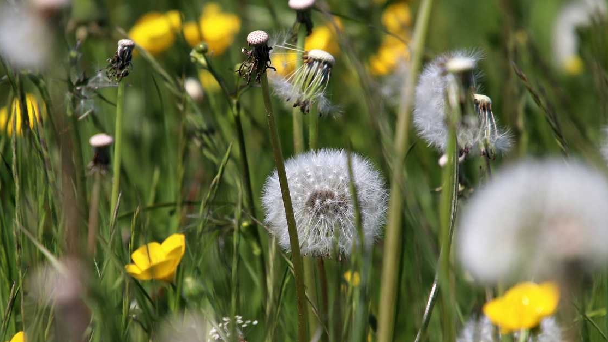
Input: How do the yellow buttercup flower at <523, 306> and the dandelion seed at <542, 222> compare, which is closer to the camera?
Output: the dandelion seed
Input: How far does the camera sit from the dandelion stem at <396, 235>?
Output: around 30.3 centimetres
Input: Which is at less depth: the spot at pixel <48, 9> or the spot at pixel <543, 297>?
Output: the spot at pixel <48, 9>
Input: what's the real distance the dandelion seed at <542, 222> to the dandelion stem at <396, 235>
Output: around 4.2 centimetres
